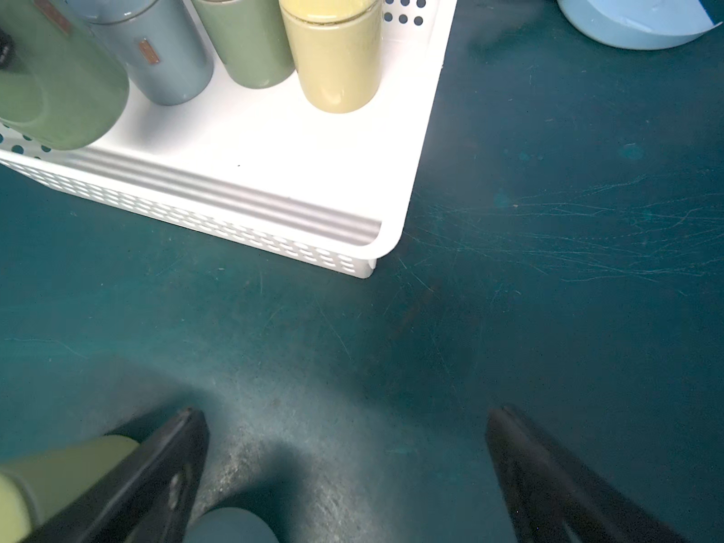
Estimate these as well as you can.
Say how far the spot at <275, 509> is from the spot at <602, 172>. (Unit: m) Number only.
0.353
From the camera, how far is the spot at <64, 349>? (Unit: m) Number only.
0.226
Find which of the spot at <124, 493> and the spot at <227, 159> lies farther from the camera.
spot at <227, 159>
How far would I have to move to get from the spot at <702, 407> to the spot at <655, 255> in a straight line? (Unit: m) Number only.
0.100
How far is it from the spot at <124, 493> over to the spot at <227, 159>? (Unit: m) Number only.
0.269
